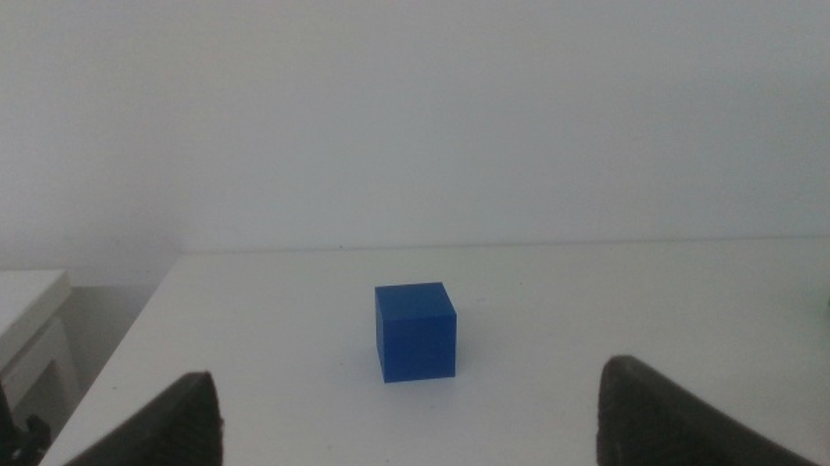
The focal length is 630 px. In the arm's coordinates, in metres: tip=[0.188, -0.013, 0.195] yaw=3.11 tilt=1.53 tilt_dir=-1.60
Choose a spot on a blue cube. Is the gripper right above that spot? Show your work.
Blue cube: at (415, 332)
Where the gripper would land: below the picture
Gap right in the picture: about 0.011 m
Gap up in the picture: about 0.284 m
Picture right, in the arm's axes = (cos(yaw), sin(yaw)) = (cos(3.11), sin(3.11)) = (-1.000, 0.032)
Picture up, in the arm's axes = (-sin(yaw), cos(yaw)) = (-0.032, -1.000)
Move = gap right * picture right + gap up * picture up = 0.011 * (-1.000, 0.032) + 0.284 * (-0.032, -1.000) = (-0.020, -0.284) m
New position = tip + move = (0.188, -0.013) + (-0.020, -0.284) = (0.168, -0.297) m
Distance to move = sqrt((-0.020)^2 + (-0.284)^2) = 0.285 m
Lined up (within 0.02 m)? 0.285 >= 0.02, so no
